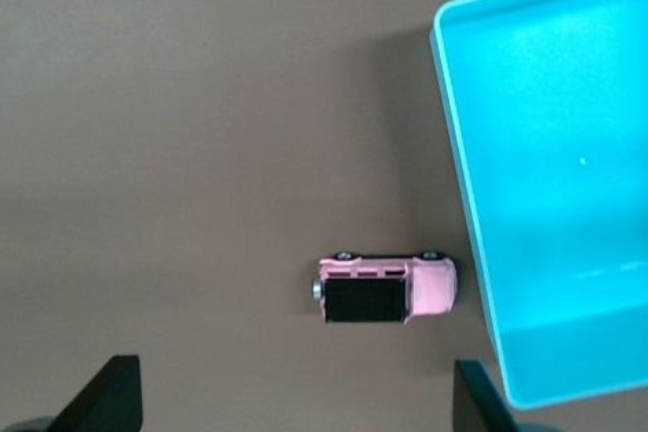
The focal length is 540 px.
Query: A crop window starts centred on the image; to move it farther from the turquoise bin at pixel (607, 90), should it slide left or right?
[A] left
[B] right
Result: A
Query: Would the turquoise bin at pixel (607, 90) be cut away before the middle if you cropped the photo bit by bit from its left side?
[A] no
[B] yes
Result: A
